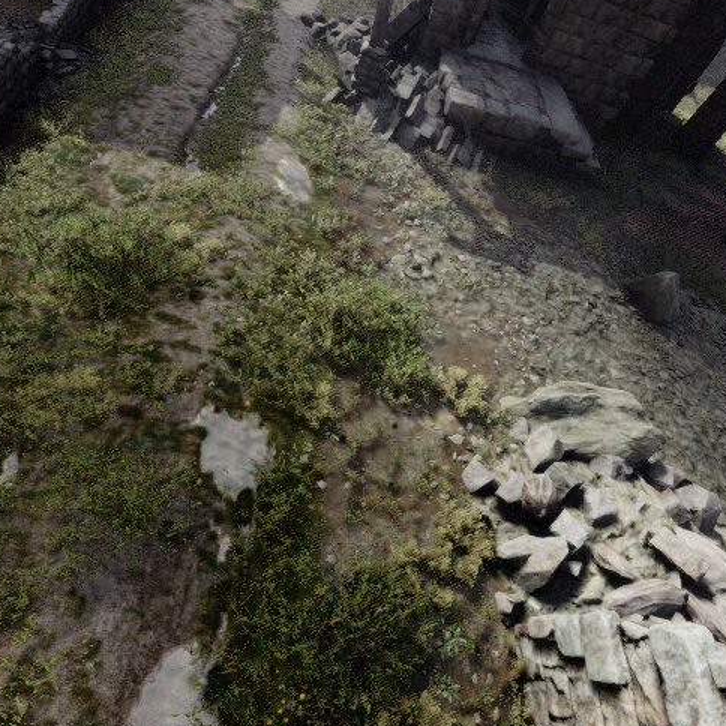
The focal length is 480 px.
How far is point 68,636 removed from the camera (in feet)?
13.9

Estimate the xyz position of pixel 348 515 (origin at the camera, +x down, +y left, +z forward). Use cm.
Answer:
(179, 15, 554)

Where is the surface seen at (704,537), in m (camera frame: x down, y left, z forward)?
(2.41, -4.70, 6.24)

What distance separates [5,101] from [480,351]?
855 centimetres

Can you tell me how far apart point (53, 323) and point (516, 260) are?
794cm

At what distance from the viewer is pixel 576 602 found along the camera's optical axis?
544cm

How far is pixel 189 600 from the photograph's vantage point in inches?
181

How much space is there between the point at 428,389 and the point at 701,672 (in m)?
4.62

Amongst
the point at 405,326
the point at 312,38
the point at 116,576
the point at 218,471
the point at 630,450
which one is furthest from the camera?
the point at 312,38

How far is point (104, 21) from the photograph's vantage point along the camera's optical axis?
1084 centimetres

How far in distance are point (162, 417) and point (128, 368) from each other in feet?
2.60

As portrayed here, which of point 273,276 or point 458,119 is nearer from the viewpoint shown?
point 273,276

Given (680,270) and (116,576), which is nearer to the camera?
(116,576)

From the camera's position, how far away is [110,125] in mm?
8684

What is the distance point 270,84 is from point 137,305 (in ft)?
22.2

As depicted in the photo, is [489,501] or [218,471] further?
[489,501]

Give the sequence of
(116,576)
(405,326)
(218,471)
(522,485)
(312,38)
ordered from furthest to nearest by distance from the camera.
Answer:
(312,38) > (405,326) > (522,485) > (218,471) > (116,576)

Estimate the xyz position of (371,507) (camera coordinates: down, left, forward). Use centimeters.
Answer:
(177, -12, 575)

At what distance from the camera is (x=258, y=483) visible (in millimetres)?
5445

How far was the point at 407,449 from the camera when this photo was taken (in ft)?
20.9

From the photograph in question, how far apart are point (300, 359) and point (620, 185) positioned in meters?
10.9

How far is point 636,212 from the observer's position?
12392 mm

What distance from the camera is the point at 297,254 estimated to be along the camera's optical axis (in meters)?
8.05
